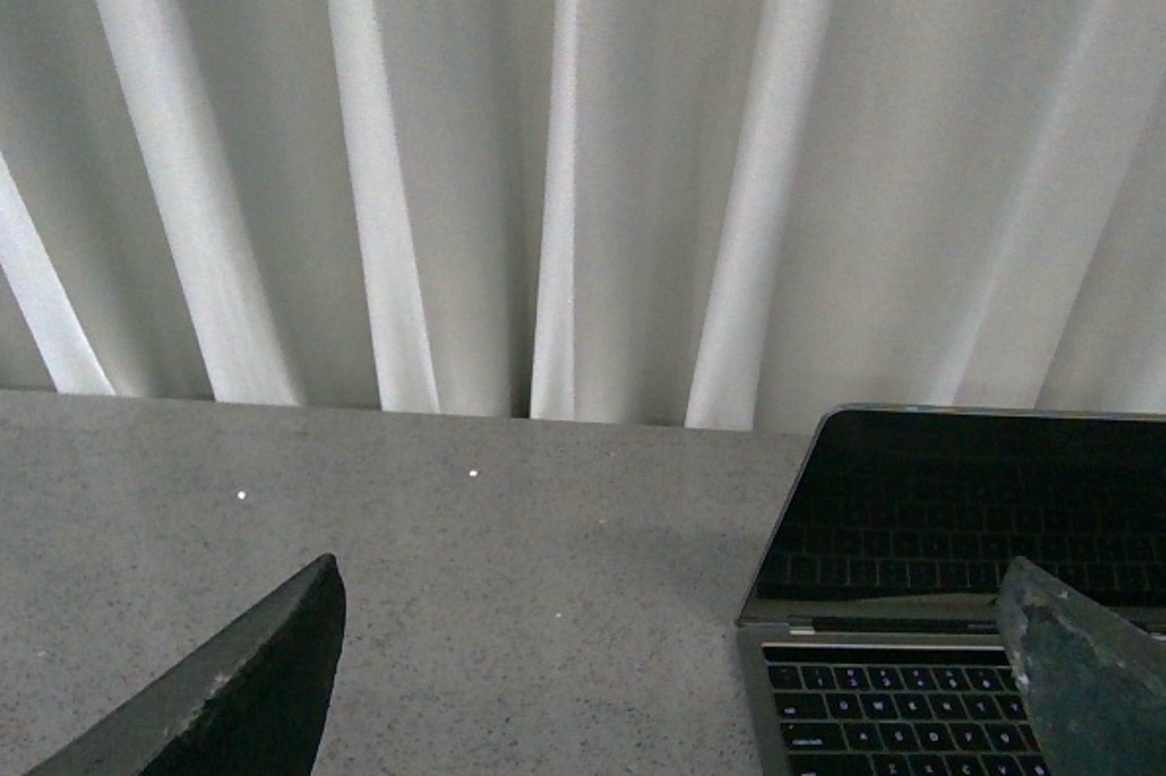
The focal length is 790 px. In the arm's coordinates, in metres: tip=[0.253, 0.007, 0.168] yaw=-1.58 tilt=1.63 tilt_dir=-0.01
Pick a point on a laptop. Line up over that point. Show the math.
Laptop: pixel (927, 725)
Going straight down, the gripper lands: below the picture
Gap right in the picture: about 0.173 m
Gap up in the picture: about 0.209 m
Picture right, in the arm's axes = (cos(yaw), sin(yaw)) = (cos(-1.58), sin(-1.58)) = (-0.009, -1.000)
Picture up, in the arm's axes = (-sin(yaw), cos(yaw)) = (1.000, -0.009)
Move = gap right * picture right + gap up * picture up = 0.173 * (-0.009, -1.000) + 0.209 * (1.000, -0.009) = (0.207, -0.175) m
New position = tip + move = (0.253, 0.007) + (0.207, -0.175) = (0.460, -0.168) m
Length of the move = sqrt(0.207^2 + (-0.175)^2) = 0.271 m
Already lined up (within 0.02 m)? 0.271 >= 0.02, so no
